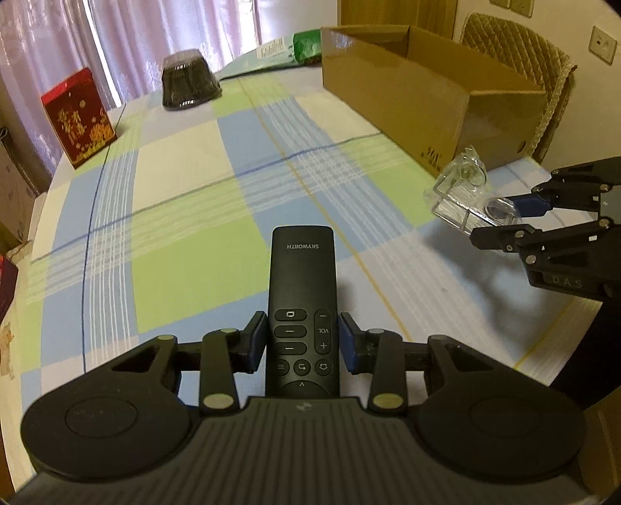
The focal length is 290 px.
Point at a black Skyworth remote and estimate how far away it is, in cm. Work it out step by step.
Position in the image: (302, 287)
Edges: (268, 311), (337, 311)
Size in the image = 337 − 268 = 69 px
True size ≈ 3.7 cm
Depth = focal length × true size ÷ size in the image = 290 × 3.7 ÷ 69 = 15.6 cm
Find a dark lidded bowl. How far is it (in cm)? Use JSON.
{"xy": [190, 79], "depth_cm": 46.1}
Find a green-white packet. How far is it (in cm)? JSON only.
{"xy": [287, 51], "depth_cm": 55.4}
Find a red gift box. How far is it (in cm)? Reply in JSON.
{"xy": [79, 116], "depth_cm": 35.4}
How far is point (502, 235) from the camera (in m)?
0.166
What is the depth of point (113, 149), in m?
0.429
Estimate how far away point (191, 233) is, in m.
0.298
